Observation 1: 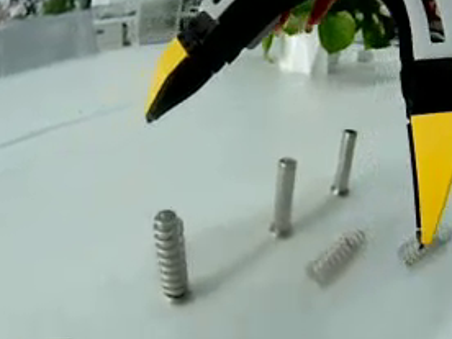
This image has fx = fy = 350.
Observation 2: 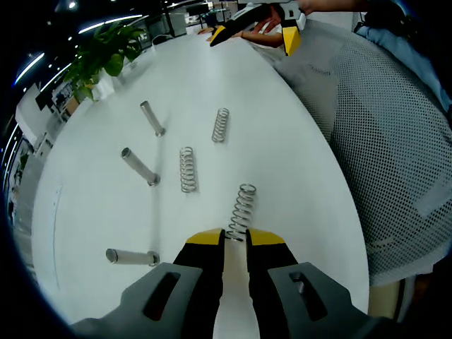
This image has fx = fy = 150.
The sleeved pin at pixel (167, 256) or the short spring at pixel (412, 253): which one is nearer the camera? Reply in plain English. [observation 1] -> Pretty sure it's the sleeved pin.
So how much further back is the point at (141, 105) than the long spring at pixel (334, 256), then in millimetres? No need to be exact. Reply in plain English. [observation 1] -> That's about 303 mm.
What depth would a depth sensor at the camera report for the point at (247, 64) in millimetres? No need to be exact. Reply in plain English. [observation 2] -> The depth is 319 mm.
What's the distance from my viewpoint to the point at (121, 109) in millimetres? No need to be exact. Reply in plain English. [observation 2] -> I'd estimate 289 mm.
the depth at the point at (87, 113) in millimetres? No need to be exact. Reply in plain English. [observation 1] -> Depth: 495 mm.
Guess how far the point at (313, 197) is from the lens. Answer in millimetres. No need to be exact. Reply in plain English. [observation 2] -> 132 mm or so.
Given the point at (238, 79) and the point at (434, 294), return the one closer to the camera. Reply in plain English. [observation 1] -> The point at (434, 294) is nearer the lens.
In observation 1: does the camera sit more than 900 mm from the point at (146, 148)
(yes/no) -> no
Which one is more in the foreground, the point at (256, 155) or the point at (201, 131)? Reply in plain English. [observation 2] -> Looks like the point at (256, 155).
